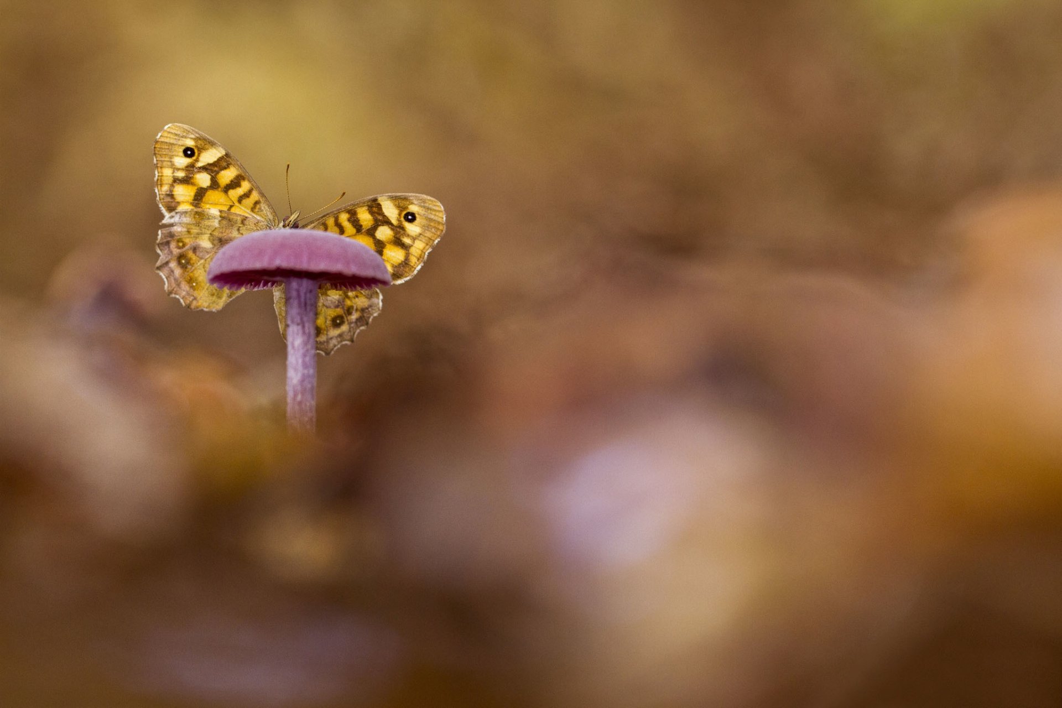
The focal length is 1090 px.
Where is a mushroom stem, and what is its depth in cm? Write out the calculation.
Location: (302, 354)
Opposite edges: (301, 278), (303, 432)
Size in the image = √((303 - 301)² + (432 - 278)²) = 154 px
True size ≈ 2.3 cm
Distance = focal length × true size / size in the image = 1090 × 2.3 / 154 = 16.3 cm
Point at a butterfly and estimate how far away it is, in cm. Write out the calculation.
Location: (244, 208)
Opposite edges: (159, 202), (418, 267)
Size in the image = √((418 - 159)² + (267 - 202)²) = 267 px
True size ≈ 4.2 cm
Distance = focal length × true size / size in the image = 1090 × 4.2 / 267 = 17.1 cm
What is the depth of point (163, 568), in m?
0.09
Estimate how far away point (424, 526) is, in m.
0.10
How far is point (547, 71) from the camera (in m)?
0.19
